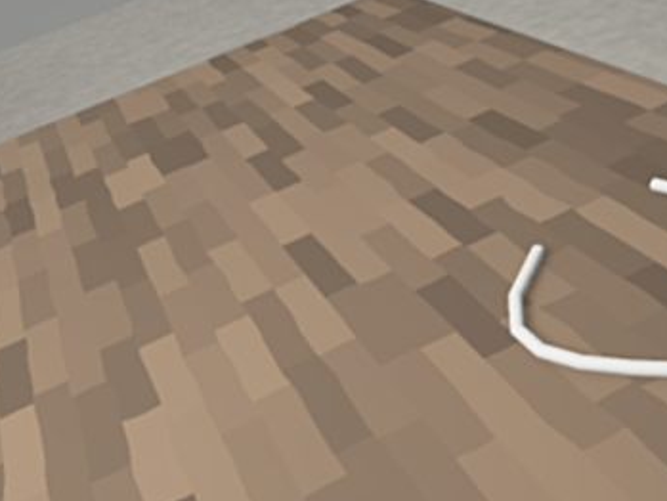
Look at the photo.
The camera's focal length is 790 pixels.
Operator: Looking at this photo, would you say the spot at pixel (29, 440) is nearer to the camera than the spot at pixel (205, 182)? Write 1 for yes and 0 for no.
Robot: 1
Operator: Distance from camera: which is greater, the spot at pixel (73, 417) or the spot at pixel (559, 350)?
Robot: spot at pixel (73, 417)
Operator: Tell me the distance between the spot at pixel (73, 417) and the spot at pixel (29, 440). Report lengths in centimeters. Leave out the unit.
Robot: 1.9
Operator: the spot at pixel (633, 8) or the spot at pixel (488, 270) nearer to camera
Robot: spot at pixel (488, 270)
